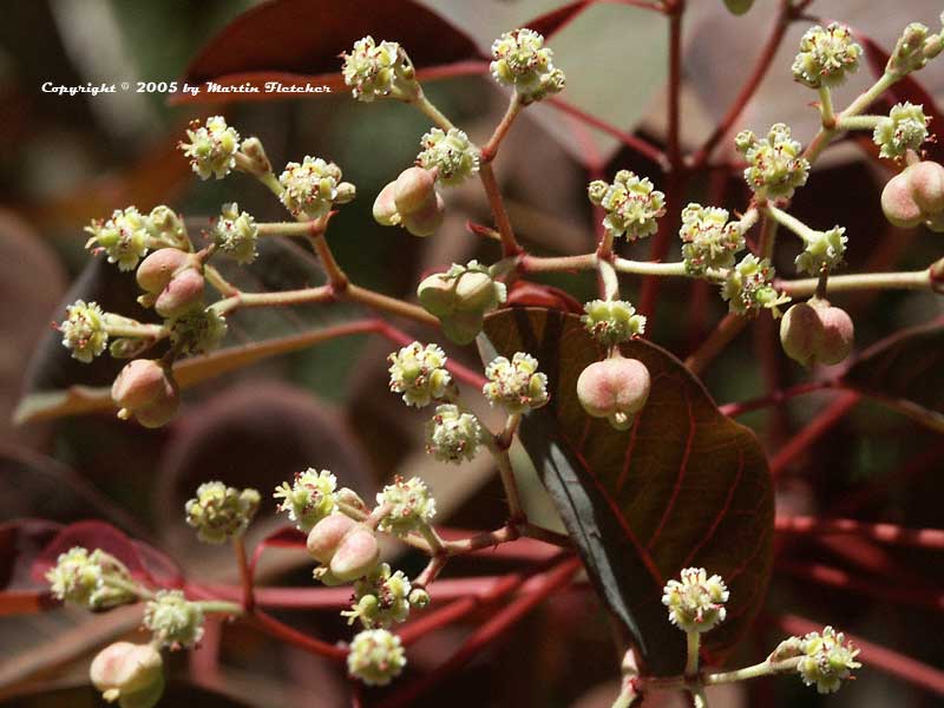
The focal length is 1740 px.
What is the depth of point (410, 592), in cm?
16.1
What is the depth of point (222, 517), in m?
0.18
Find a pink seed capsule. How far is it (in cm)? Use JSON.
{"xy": [614, 389], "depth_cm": 16.0}
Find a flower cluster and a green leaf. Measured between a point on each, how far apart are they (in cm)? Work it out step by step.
Flower cluster: pixel (90, 579), depth ≈ 17.3 cm
Green leaf: pixel (648, 485), depth ≈ 17.7 cm
Offset in the image plane ≈ 5.7 cm
Depth offset = 17.7 − 17.3 = 0.4 cm
Total distance = √(offset in the image plane² + depth offset²) = √(5.7² + 0.4²) = 5.7 cm
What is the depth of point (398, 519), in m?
0.16
